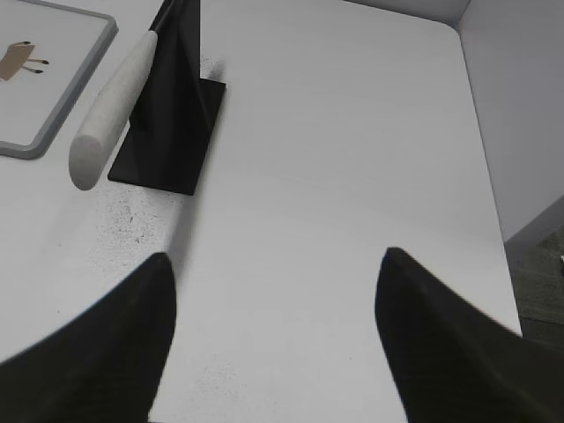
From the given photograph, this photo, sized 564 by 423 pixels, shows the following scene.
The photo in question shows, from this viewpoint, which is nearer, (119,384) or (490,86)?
(119,384)

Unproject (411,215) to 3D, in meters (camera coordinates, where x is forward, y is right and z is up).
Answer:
(0.432, 0.128, -0.020)

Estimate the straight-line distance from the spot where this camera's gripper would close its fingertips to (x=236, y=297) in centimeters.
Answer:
24.3

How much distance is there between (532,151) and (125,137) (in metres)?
0.392

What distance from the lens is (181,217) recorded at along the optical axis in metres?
0.388

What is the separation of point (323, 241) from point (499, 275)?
169 mm

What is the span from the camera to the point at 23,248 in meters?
0.347

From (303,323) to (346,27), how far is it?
1.395 ft

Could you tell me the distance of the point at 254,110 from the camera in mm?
479

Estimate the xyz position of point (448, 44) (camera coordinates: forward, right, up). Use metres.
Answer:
(0.619, 0.233, 0.214)

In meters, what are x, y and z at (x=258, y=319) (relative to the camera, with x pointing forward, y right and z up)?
(0.347, -0.020, -0.099)

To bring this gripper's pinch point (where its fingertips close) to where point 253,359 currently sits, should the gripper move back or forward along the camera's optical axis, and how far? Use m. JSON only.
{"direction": "forward", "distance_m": 0.207}

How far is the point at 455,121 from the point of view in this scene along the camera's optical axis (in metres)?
0.524

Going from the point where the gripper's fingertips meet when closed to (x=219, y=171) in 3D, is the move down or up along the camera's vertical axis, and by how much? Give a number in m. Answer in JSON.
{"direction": "up", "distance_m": 0.049}

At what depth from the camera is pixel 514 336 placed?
0.257ft

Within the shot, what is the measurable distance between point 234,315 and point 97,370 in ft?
0.933

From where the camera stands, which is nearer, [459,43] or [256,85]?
[256,85]

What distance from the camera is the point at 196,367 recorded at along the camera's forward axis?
319 mm

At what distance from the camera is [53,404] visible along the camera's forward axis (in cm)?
5.8

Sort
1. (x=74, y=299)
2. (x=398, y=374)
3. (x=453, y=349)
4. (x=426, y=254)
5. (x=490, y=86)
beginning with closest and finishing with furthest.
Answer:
(x=453, y=349) < (x=398, y=374) < (x=74, y=299) < (x=426, y=254) < (x=490, y=86)

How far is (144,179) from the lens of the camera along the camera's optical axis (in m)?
0.393

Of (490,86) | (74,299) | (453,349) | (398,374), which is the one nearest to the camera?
(453,349)

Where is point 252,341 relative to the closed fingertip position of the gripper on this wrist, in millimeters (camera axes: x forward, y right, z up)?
(215, -23, -88)

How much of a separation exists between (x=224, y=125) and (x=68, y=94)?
15.8 cm

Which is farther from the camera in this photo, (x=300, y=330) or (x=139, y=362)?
(x=300, y=330)

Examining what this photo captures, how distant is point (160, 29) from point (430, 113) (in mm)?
337

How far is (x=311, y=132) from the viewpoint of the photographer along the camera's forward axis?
0.474 metres
